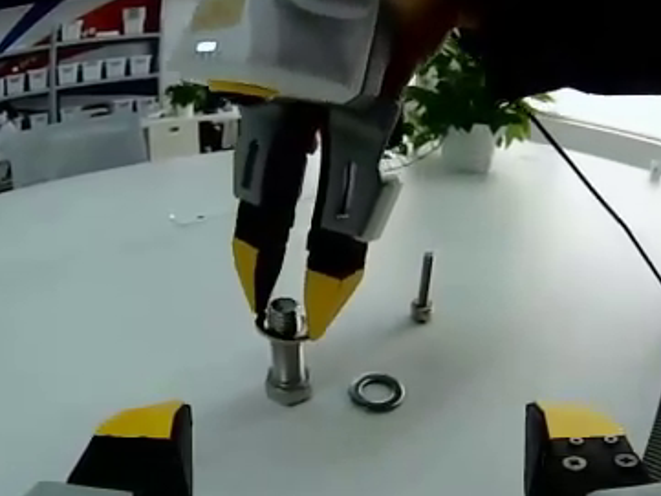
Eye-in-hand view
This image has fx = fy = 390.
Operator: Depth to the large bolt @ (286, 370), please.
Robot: I'd estimate 23.4 centimetres.
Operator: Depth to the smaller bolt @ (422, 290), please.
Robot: I'd estimate 31.6 centimetres.
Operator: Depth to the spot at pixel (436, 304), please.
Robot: I'd estimate 35.2 centimetres.
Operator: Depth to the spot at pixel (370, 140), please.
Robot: I'd estimate 16.6 centimetres.
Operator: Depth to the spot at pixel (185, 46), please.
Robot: I'd estimate 12.2 centimetres.
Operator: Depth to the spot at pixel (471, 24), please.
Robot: I'd estimate 18.1 centimetres.
